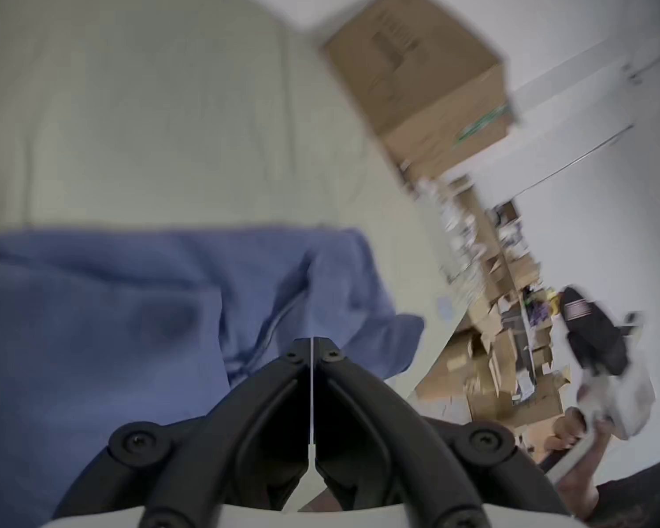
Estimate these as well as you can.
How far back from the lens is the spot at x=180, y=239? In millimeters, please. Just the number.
170
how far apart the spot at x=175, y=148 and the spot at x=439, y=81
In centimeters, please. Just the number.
75.8
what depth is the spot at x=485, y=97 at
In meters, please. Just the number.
0.584
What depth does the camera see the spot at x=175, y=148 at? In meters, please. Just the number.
0.188
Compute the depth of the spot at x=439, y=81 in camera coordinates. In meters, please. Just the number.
0.575
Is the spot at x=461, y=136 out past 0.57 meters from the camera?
Yes
